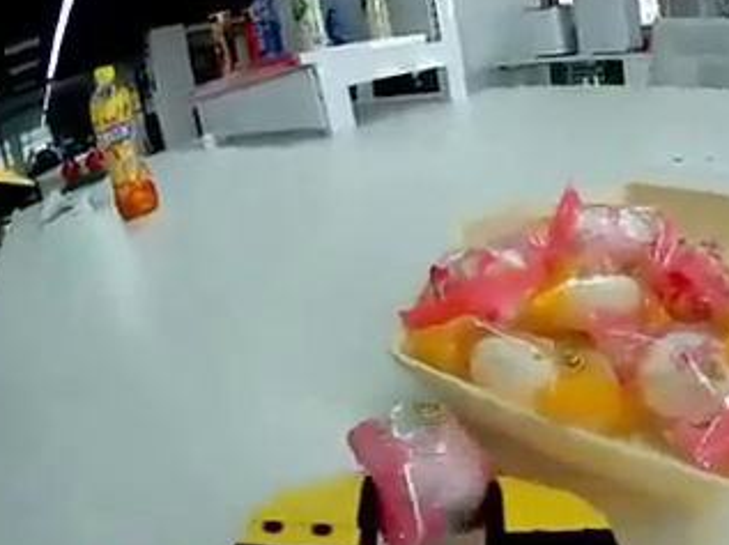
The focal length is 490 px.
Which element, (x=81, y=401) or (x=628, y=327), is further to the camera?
(x=81, y=401)

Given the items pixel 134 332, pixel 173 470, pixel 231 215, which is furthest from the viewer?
pixel 231 215

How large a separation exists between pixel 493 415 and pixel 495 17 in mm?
3029

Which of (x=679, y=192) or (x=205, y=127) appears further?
(x=205, y=127)

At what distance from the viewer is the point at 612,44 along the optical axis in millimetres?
1957

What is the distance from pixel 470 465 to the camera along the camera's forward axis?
0.100 m

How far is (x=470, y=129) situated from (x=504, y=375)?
1.948ft

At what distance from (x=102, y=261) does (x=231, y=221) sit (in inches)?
6.27

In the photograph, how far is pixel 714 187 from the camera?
0.298m

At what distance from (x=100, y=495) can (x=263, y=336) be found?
0.124 meters

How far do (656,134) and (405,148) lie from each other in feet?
1.077

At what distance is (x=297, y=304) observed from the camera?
0.287m

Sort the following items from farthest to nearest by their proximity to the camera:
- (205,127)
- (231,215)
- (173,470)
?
(205,127) → (231,215) → (173,470)

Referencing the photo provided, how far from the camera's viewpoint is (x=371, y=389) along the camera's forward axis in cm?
19.9

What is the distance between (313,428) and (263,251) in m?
0.223

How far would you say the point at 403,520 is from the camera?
3.68 inches

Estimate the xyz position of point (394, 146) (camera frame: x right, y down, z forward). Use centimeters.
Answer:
(4.0, -17.9, 66.9)

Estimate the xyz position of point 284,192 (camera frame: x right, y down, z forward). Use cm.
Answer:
(-9.5, -9.3, 55.7)

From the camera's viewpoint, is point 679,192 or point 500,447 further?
point 679,192

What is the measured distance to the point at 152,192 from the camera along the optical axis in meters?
0.645

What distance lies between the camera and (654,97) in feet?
2.281

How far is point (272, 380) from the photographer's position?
0.723ft

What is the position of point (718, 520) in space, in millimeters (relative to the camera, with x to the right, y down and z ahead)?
(96, 73, 96)
